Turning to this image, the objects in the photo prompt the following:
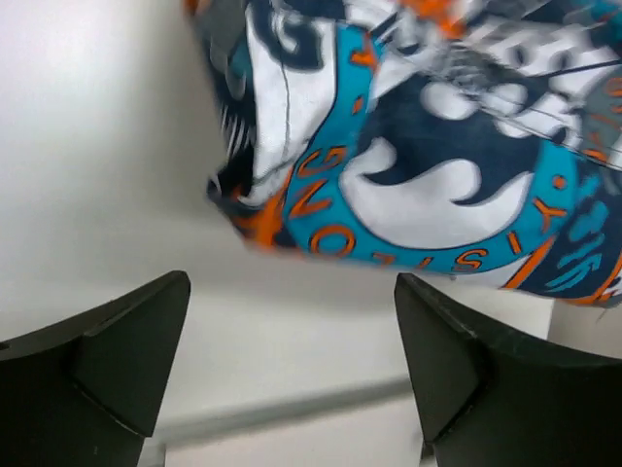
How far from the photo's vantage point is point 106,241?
1.203 ft

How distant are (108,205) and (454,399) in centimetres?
36.0

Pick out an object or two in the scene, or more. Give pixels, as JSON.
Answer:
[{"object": "shorts", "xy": [418, 185]}]

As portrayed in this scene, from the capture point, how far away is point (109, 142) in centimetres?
35.7

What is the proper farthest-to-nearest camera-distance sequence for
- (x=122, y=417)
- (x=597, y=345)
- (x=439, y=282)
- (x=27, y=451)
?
(x=597, y=345) → (x=439, y=282) → (x=122, y=417) → (x=27, y=451)

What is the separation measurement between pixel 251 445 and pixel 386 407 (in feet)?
0.720

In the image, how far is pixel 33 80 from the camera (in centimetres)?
32.3

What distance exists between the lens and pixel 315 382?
0.510 meters

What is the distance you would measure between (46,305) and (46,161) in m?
0.131

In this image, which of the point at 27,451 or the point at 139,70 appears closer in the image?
the point at 27,451

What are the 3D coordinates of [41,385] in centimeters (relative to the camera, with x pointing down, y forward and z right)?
(2.7, 6.8, -4.8)

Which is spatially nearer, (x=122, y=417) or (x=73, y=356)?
(x=73, y=356)

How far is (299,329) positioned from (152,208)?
23.3 cm

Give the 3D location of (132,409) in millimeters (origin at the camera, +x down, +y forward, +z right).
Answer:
(47, 103, -47)

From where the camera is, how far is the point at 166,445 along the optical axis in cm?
41.8

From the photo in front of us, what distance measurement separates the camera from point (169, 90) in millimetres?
376

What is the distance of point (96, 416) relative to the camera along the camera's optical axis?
0.281 ft

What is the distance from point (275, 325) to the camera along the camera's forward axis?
469 mm
